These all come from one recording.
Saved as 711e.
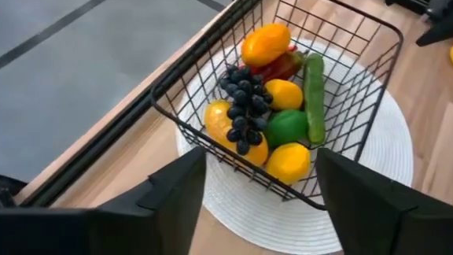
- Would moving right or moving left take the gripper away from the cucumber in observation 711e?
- left
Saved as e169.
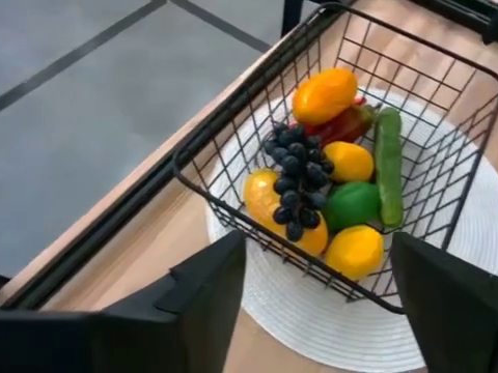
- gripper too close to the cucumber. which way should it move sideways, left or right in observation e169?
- left
